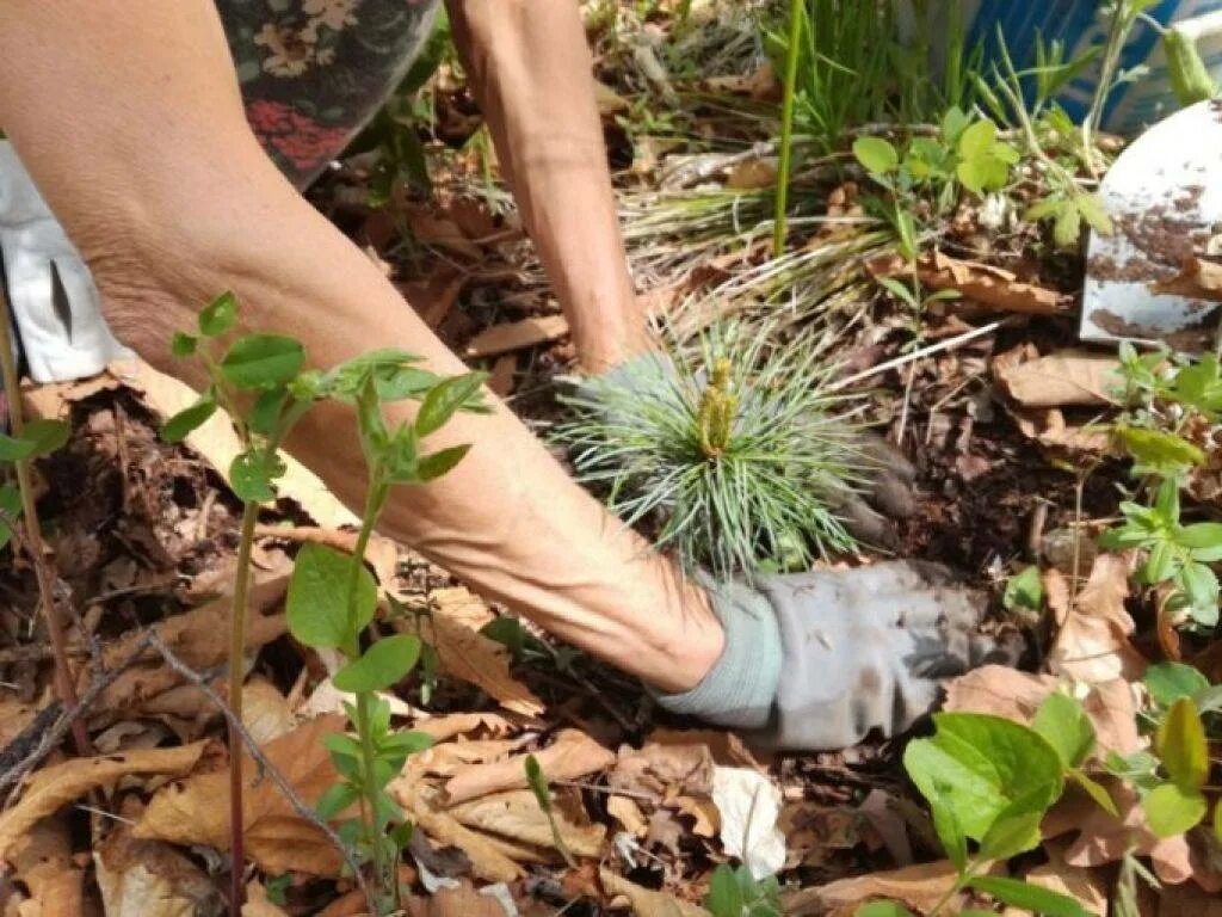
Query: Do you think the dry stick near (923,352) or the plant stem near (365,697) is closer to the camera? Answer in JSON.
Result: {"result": "plant stem"}
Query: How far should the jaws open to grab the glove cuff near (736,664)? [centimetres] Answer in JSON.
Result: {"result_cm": 8.0}
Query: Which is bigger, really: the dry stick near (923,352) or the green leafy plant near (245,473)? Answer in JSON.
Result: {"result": "green leafy plant"}
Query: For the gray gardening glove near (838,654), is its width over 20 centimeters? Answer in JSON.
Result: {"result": false}
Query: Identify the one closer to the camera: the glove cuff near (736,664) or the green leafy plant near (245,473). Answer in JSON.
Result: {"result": "green leafy plant"}
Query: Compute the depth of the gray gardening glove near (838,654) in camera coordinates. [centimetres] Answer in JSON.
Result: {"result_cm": 112.8}
